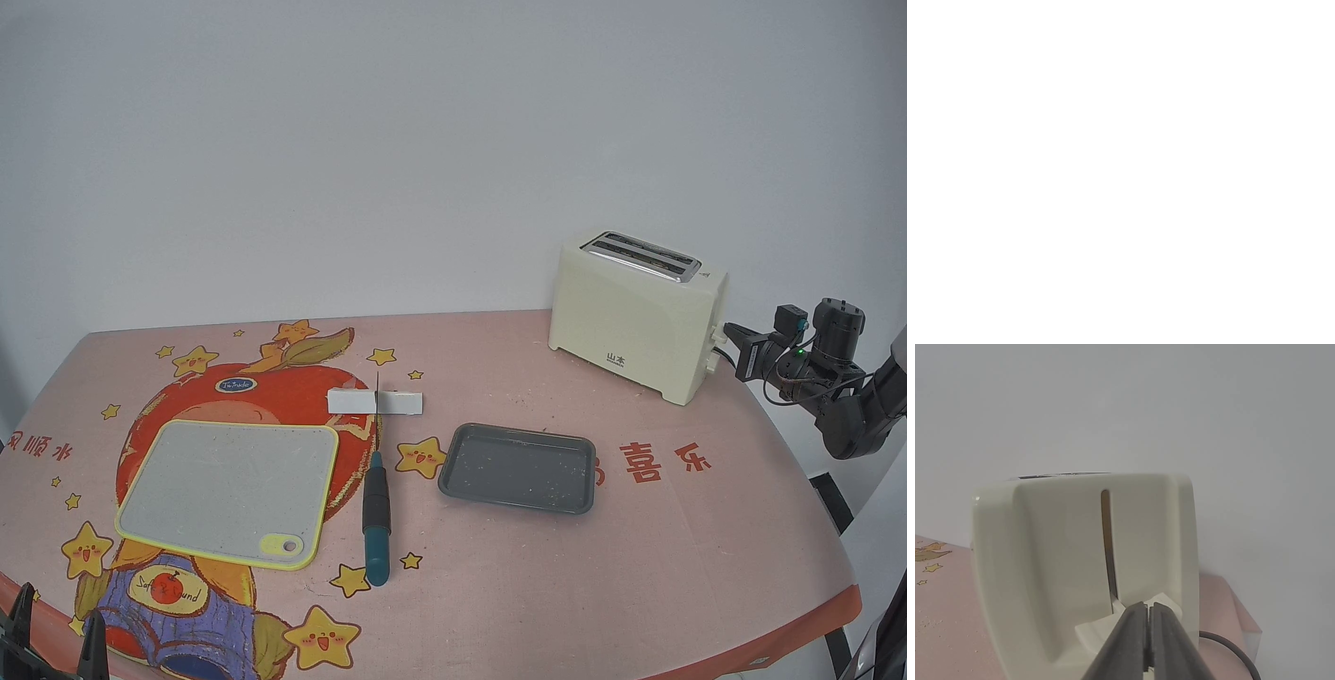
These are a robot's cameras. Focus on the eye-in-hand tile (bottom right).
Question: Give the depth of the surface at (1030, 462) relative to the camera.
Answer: 36.5 centimeters

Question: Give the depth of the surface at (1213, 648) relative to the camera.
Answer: 17.1 centimeters

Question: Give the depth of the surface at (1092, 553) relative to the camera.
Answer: 10.2 centimeters

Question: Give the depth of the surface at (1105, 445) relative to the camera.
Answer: 32.0 centimeters

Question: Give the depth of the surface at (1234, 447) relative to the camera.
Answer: 27.2 centimeters

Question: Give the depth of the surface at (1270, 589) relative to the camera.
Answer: 29.9 centimeters

